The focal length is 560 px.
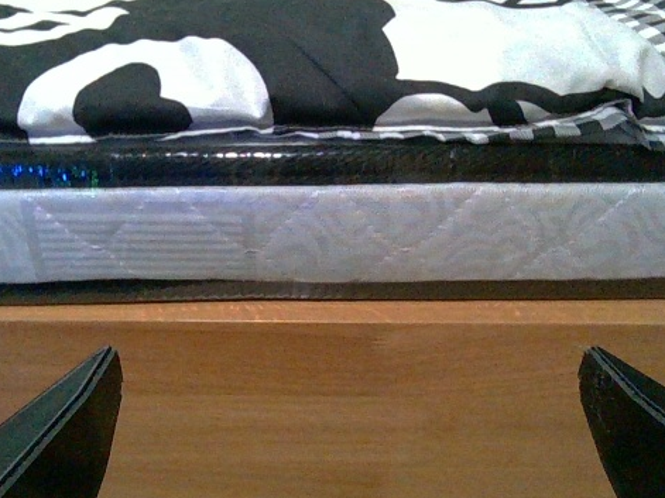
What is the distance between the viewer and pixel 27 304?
0.944ft

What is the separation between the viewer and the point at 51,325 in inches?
10.76

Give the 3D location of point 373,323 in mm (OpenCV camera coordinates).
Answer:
(20, 38, 286)

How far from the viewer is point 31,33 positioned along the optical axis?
0.311 metres

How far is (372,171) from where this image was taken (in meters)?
0.276

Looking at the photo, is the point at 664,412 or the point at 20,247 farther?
the point at 20,247

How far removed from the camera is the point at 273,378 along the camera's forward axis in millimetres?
298

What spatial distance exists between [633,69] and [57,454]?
305 millimetres

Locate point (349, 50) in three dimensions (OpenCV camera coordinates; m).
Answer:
(0.008, -0.102, 0.288)

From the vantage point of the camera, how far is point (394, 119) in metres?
0.274

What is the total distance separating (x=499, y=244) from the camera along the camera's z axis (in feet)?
0.967

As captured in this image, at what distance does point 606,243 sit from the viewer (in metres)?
0.299

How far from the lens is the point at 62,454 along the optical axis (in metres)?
0.077

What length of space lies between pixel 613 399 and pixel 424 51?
0.764 ft

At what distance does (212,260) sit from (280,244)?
0.119 ft

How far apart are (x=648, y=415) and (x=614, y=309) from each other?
237 mm

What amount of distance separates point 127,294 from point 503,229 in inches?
7.79

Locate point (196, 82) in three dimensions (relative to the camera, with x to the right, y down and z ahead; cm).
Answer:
(-6.7, -8.2, 27.2)

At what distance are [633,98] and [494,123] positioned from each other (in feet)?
0.248
